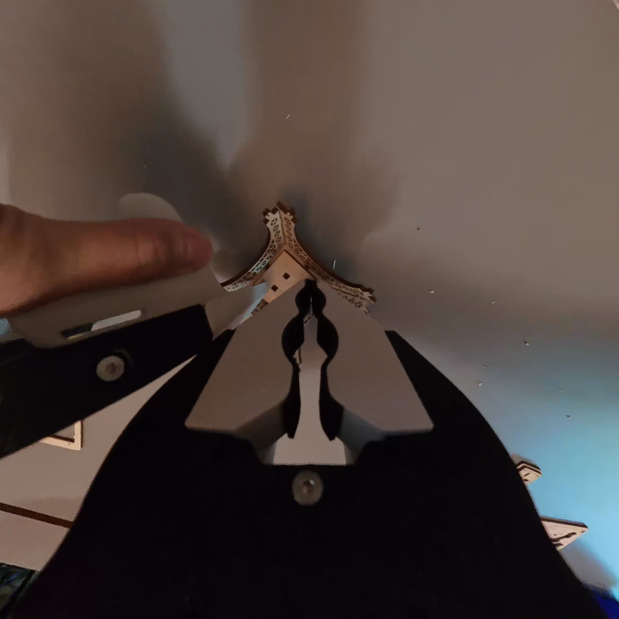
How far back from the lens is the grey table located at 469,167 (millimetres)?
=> Its depth is about 134 mm.
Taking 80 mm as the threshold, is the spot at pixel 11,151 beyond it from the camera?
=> yes
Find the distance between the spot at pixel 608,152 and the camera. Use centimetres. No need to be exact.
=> It's roughly 13 cm from the lens.
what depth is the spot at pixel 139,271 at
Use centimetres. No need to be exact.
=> About 8 cm.
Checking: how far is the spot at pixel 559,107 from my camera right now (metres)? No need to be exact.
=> 0.12 m, roughly.
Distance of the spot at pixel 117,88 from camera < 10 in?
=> yes
